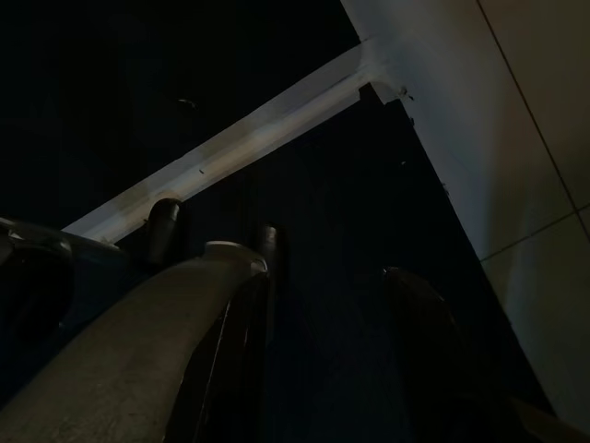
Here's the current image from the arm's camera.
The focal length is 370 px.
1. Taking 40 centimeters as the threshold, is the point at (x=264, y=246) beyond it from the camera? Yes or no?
Yes
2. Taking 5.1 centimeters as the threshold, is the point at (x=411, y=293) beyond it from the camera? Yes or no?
Yes
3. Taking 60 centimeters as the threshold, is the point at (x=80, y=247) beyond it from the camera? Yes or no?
No
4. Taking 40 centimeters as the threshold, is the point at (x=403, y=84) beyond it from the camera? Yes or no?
Yes
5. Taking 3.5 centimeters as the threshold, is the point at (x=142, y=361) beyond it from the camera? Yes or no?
Yes
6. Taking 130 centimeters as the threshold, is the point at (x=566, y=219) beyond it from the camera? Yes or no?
No
